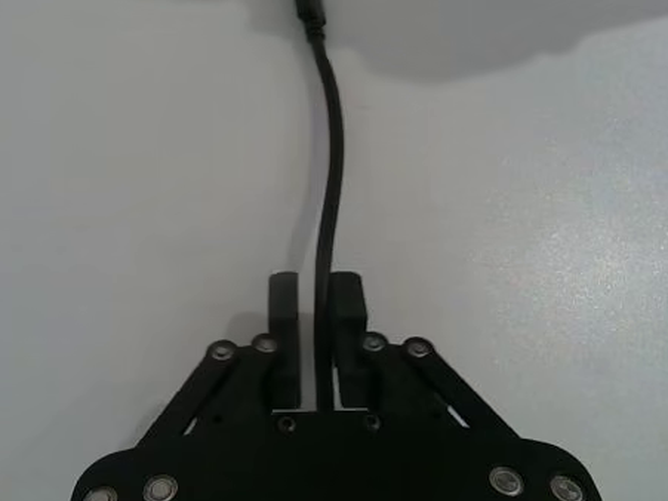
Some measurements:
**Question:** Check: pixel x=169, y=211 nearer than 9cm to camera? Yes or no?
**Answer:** no

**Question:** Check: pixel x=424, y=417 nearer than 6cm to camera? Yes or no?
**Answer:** no

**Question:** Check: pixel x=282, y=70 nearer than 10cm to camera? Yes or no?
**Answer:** no

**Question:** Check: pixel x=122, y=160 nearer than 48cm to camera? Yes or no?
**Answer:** yes

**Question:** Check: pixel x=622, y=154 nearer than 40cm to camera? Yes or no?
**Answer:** yes

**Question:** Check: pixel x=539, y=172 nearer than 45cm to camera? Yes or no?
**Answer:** yes

